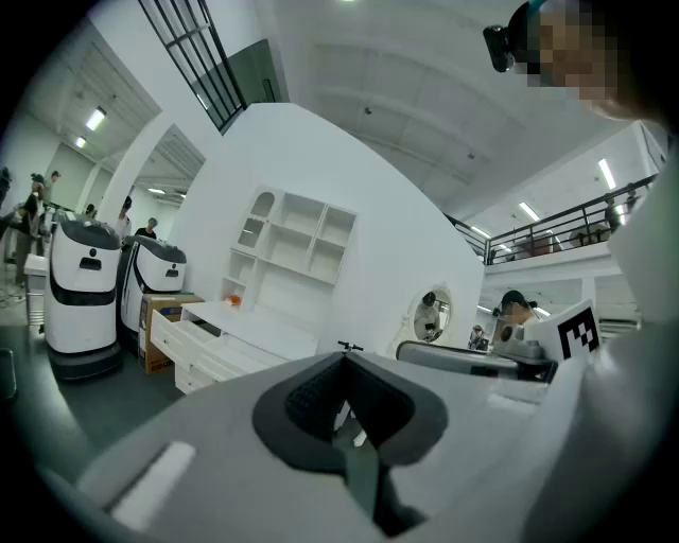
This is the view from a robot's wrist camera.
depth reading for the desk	105 cm
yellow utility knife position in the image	not visible
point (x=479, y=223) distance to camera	415 cm
